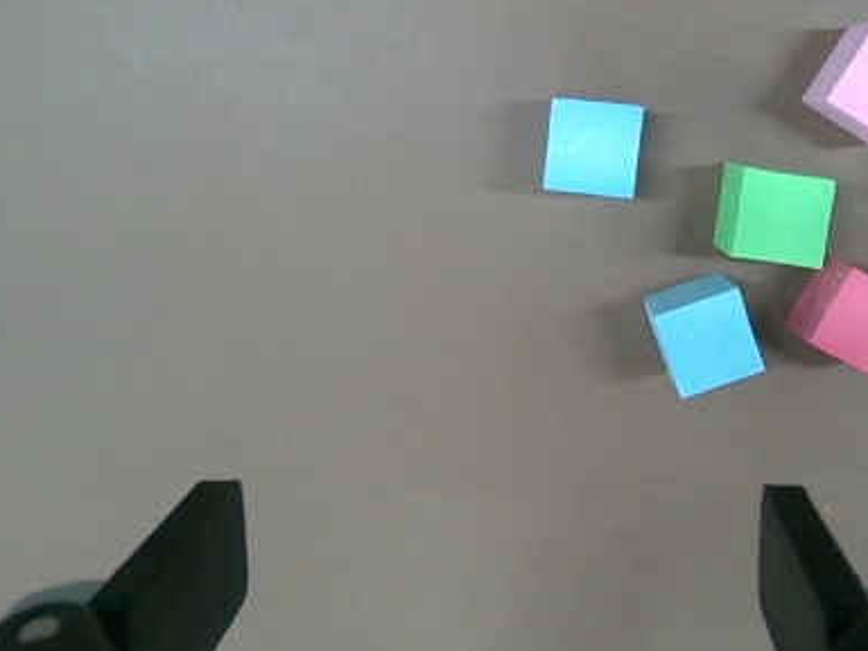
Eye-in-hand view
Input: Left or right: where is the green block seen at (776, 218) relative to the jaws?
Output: right
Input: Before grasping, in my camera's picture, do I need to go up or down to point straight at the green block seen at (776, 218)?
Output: up
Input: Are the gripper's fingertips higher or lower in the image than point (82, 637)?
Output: higher
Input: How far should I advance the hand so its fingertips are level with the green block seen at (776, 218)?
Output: approximately 41.6 centimeters
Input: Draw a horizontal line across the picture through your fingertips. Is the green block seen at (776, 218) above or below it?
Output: above
